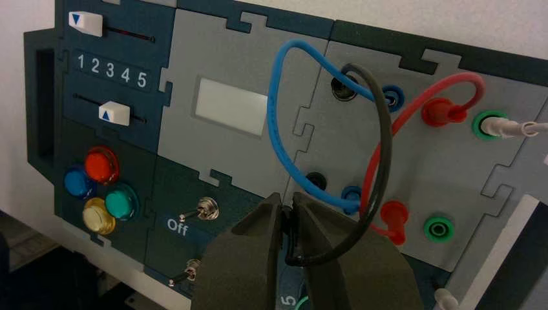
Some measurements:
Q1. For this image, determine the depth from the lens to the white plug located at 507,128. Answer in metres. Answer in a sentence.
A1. The camera is 0.106 m from the white plug located at 507,128.

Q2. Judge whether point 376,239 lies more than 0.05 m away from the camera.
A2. yes

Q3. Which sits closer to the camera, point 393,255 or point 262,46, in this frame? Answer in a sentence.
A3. Pretty sure it's point 393,255.

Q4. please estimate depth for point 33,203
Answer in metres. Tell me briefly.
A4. Looks like 0.416 m.

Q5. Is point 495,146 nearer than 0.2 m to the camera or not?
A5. yes

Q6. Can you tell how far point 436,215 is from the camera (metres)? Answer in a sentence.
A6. I'd say 0.141 m.

